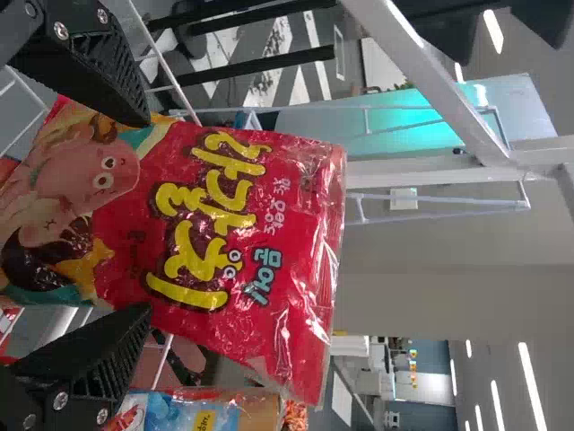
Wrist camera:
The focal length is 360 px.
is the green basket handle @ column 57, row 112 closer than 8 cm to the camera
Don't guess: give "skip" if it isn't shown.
skip
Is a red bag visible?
Yep
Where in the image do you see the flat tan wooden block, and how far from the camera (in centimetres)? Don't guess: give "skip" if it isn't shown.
skip
